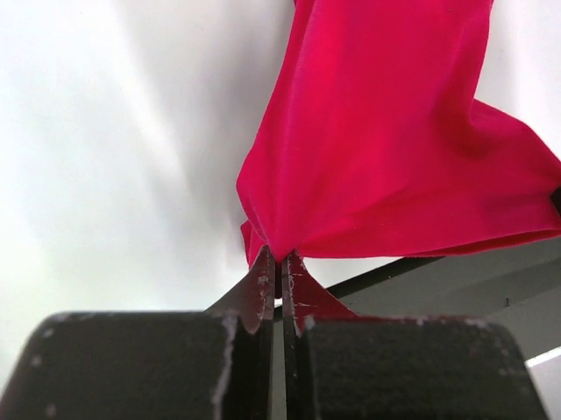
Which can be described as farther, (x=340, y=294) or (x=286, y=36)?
(x=340, y=294)

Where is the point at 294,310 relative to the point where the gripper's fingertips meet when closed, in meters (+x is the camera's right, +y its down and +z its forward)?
(0.005, 0.005, -0.070)

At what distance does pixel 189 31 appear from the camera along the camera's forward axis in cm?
19.4

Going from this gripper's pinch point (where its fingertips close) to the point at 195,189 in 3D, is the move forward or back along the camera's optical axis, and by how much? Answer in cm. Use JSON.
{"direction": "forward", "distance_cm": 6.6}

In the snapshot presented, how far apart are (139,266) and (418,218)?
174 mm

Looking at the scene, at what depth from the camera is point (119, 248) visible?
21.6 centimetres

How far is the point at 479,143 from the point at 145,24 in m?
0.204

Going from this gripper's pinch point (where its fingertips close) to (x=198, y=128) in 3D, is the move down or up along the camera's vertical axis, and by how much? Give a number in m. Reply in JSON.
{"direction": "up", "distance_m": 0.069}

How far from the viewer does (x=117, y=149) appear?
20.3cm

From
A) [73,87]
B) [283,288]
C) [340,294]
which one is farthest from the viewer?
[340,294]

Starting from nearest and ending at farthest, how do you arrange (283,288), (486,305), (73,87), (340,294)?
(283,288) → (73,87) → (340,294) → (486,305)

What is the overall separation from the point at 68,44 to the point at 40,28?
1.5cm

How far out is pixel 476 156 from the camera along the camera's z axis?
0.201 m

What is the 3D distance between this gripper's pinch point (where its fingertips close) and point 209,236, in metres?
0.087

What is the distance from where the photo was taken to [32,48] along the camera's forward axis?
185 mm

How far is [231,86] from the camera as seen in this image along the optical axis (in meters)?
0.205

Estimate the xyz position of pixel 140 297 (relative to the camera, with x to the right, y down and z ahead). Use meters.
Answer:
(-0.095, 0.056, 0.226)

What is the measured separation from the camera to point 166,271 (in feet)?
0.736

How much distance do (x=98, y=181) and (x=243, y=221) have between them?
0.298 ft

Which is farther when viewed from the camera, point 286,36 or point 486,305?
point 486,305

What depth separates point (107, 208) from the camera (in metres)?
0.210

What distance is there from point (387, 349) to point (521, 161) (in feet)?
0.664

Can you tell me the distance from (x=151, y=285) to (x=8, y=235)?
3.48 inches

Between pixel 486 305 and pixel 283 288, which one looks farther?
pixel 486 305

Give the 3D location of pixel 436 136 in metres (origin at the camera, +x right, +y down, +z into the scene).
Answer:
(0.093, -0.047, 0.207)

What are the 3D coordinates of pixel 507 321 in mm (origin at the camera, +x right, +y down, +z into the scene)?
(181, 88, 274)

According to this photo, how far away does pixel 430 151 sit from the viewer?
207 millimetres
